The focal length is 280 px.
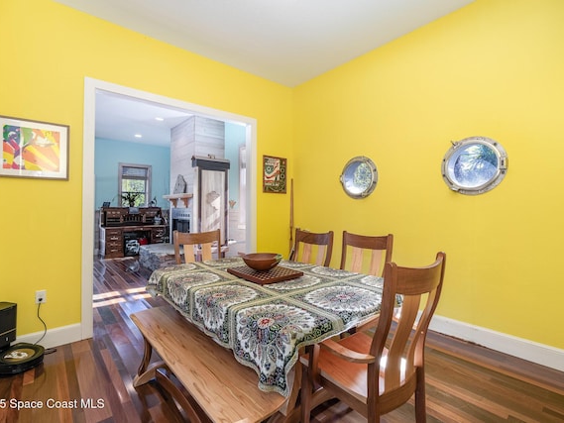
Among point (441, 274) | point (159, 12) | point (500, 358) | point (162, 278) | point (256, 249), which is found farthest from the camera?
point (256, 249)

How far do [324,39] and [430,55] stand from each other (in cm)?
101

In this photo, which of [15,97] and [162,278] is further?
[15,97]

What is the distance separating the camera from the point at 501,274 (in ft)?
7.05

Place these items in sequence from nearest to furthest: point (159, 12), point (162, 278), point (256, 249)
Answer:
point (162, 278)
point (159, 12)
point (256, 249)

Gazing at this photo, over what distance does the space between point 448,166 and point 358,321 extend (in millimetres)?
1812

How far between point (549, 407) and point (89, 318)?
3.28 m

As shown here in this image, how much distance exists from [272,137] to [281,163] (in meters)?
0.37

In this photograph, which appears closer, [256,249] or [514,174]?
[514,174]

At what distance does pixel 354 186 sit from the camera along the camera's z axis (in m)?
3.15

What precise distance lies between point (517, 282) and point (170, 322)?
2.48 meters

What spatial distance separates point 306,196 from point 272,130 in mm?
1006

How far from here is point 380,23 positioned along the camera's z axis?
253 cm

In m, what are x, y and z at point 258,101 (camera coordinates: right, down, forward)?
(-0.30, -1.41, 3.60)

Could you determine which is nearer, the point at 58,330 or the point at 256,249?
the point at 58,330

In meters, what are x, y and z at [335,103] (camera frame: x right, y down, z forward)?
(0.65, -1.30, 3.36)

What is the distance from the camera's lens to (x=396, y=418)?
1.50 m

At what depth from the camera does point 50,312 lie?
228 cm

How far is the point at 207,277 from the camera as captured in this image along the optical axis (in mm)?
1679

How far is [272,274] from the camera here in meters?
1.69

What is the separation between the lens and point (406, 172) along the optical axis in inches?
105

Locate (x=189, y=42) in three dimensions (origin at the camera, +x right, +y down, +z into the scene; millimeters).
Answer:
(-931, -1714, 2846)

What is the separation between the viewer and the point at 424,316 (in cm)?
116
